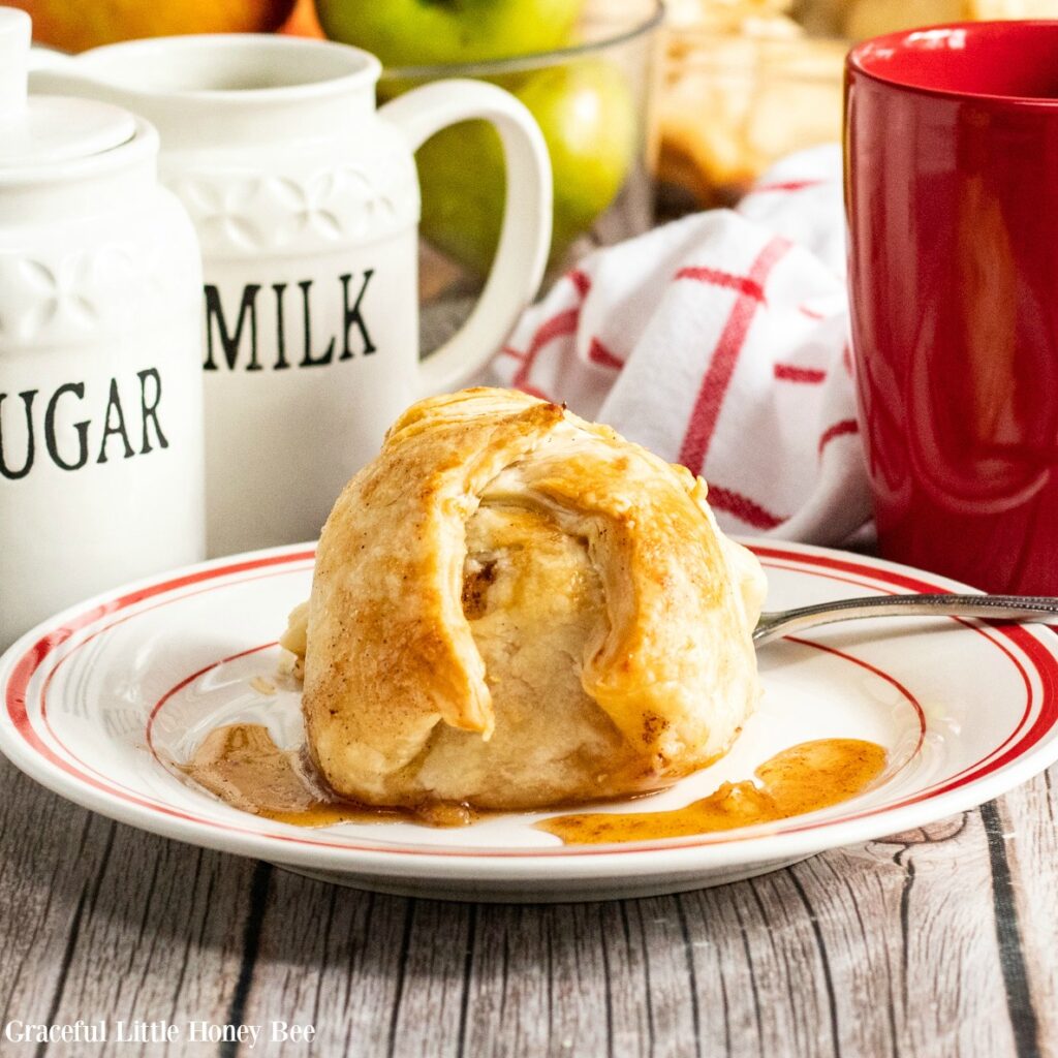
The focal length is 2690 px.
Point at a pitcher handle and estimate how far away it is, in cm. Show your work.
Pixel: (517, 216)
Edge pixels: (483, 83), (491, 355)
Apparent span = √((491 - 483)² + (355 - 83)²) = 272 px
Real span ≈ 6.9 cm
Distance = focal length · real span / apparent span = 2690 · 6.9 / 272 = 68.2 cm
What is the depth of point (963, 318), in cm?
58.4
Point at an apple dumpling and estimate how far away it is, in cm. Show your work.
Pixel: (521, 617)
Edge pixels: (292, 621), (757, 609)
Apparent span = √((757 - 292)² + (621 - 609)²) = 465 px
Real span ≈ 8.8 cm
Distance = focal length · real span / apparent span = 2690 · 8.8 / 465 = 50.9 cm
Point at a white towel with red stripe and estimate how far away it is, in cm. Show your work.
Pixel: (720, 352)
Edge pixels: (619, 245), (870, 511)
Apparent span = √((870 - 619)² + (511 - 245)²) = 366 px
Real span ≈ 9.5 cm
Distance = focal length · real span / apparent span = 2690 · 9.5 / 366 = 69.8 cm
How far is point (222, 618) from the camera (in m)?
0.573
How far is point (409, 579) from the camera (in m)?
0.501
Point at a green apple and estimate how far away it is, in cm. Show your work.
Pixel: (572, 148)
Edge pixels: (423, 232), (629, 97)
Apparent span = √((629 - 423)² + (232 - 97)²) = 246 px
Real span ≈ 7.0 cm
Distance = focal length · real span / apparent span = 2690 · 7.0 / 246 = 76.5 cm
